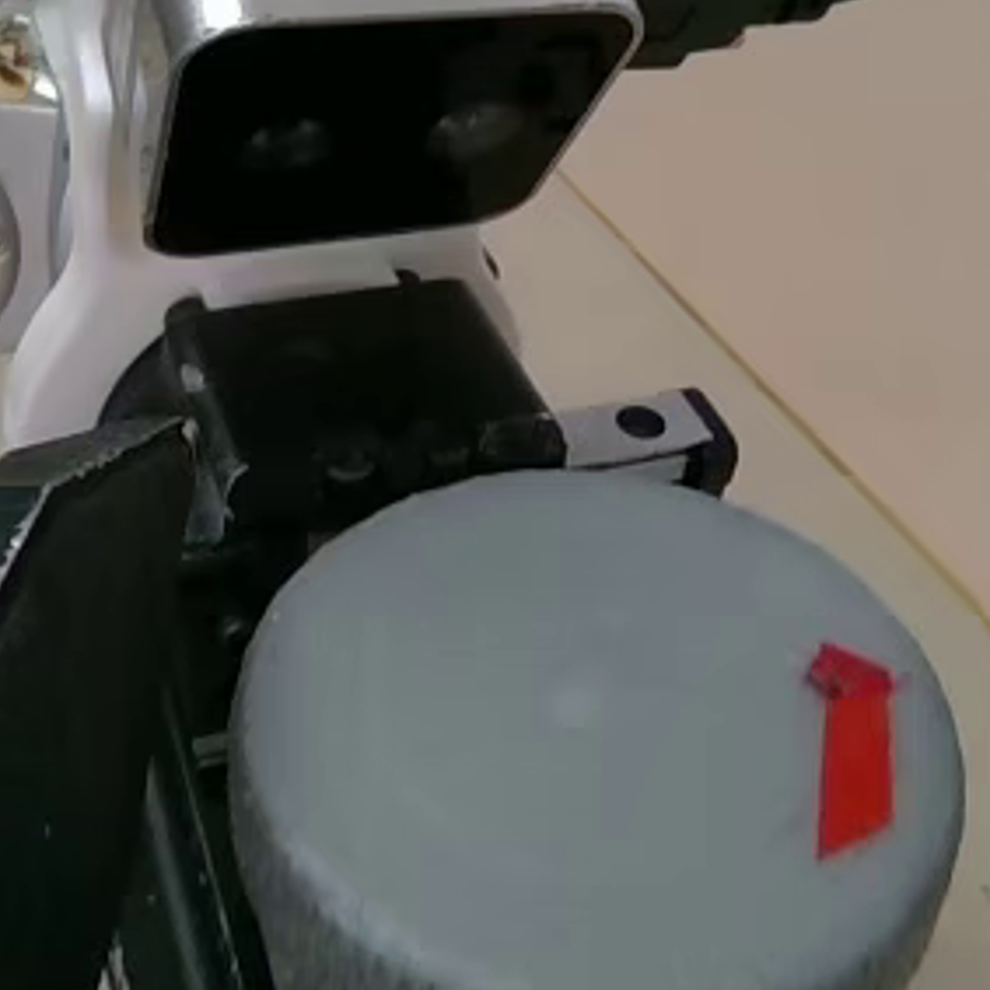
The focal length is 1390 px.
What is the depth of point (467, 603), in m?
0.100
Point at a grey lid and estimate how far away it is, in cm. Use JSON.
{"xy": [526, 711], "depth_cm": 9.2}
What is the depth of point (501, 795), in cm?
8.6
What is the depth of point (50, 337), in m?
0.171
